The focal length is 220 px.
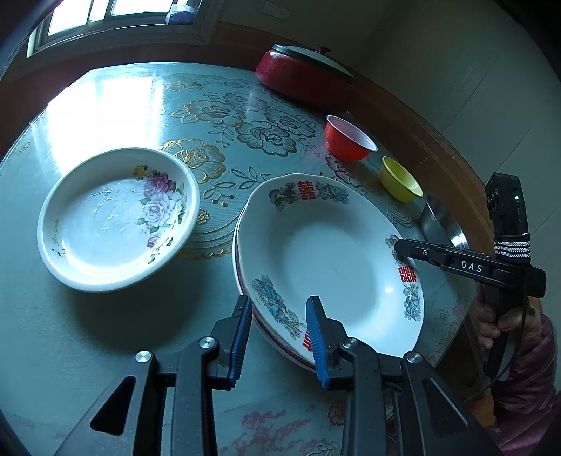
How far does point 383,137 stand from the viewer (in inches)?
46.79

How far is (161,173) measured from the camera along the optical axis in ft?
0.602

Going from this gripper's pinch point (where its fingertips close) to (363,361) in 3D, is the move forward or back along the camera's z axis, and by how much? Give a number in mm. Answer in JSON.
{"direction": "back", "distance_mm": 66}

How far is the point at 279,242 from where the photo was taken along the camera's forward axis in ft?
0.606

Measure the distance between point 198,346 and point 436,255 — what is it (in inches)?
8.09

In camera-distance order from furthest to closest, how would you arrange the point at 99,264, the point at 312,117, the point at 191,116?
the point at 312,117
the point at 191,116
the point at 99,264

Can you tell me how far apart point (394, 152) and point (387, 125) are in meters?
0.205

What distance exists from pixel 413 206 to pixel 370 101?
49.66 inches

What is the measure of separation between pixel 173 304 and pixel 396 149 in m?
1.450

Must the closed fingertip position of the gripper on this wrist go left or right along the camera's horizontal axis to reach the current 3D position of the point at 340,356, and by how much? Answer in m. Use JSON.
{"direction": "right", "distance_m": 0.024}

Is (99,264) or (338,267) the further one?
(338,267)

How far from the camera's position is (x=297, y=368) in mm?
152

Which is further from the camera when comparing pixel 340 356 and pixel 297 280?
pixel 297 280

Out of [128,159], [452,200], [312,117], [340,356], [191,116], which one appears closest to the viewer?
[340,356]

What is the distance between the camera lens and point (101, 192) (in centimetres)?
15.1

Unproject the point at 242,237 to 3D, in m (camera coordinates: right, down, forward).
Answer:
(-0.025, -0.005, 0.144)

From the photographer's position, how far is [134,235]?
14.8cm

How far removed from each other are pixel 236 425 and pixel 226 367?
3.61 inches

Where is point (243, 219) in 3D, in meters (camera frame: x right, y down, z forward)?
(-0.025, -0.018, 0.151)

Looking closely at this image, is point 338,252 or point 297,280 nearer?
point 297,280

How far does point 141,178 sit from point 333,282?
0.216 meters

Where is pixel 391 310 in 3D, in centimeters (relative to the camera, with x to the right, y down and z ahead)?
(11.3, 6.6, 18.8)

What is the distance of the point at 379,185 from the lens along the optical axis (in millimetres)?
393

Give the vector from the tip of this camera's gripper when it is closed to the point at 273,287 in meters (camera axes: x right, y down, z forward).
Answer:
(-0.004, -0.005, 0.017)

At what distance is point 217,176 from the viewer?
0.760 feet

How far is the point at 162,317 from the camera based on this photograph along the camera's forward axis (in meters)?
0.134

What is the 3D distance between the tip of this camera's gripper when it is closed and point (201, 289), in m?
0.067
